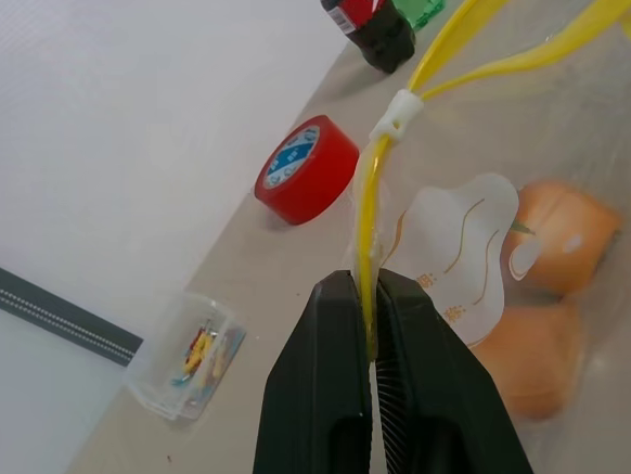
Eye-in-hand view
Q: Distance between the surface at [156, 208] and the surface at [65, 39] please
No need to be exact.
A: Roughly 11 in.
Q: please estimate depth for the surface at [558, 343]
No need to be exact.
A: Roughly 6 in.
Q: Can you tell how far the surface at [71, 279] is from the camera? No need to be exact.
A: Roughly 26 in.
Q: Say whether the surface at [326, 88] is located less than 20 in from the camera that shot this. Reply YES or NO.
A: NO.
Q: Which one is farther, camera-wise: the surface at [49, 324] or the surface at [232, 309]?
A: The surface at [49, 324].
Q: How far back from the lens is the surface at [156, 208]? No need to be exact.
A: Roughly 28 in.
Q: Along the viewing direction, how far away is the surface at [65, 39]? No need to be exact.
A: Roughly 24 in.
